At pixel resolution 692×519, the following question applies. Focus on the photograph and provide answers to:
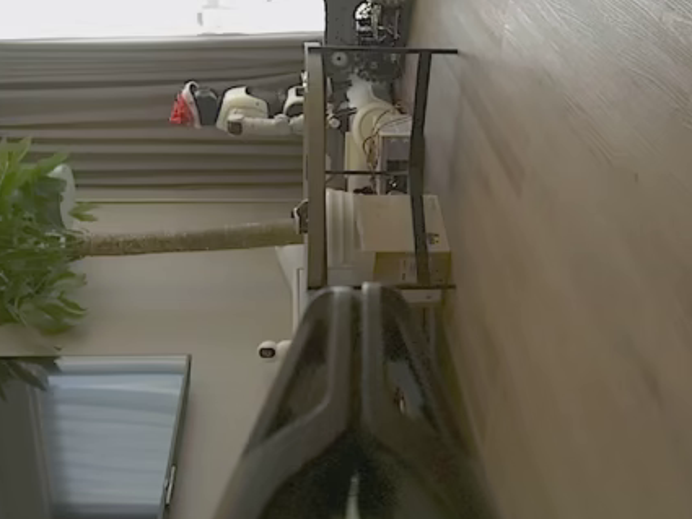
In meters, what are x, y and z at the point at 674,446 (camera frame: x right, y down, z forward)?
(0.441, 0.250, 1.116)

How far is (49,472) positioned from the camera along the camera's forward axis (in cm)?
281.0

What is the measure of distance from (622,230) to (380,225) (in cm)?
147.2

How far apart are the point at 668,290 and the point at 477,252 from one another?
3.932ft

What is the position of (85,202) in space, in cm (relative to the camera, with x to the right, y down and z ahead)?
(-143.2, -31.4, 444.9)

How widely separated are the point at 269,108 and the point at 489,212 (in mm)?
1827

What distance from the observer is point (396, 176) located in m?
3.073

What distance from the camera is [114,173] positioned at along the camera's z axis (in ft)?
14.459

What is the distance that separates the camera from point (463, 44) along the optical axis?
237.5cm

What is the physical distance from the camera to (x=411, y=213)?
2.664 meters

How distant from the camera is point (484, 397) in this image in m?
2.294

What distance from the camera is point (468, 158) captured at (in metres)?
2.392

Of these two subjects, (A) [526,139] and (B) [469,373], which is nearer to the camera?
(A) [526,139]

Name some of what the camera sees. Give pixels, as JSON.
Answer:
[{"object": "metal rack", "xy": [318, 148]}]

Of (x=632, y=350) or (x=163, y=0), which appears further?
(x=163, y=0)

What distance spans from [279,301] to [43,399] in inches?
39.24

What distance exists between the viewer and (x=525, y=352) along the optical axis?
6.052 ft
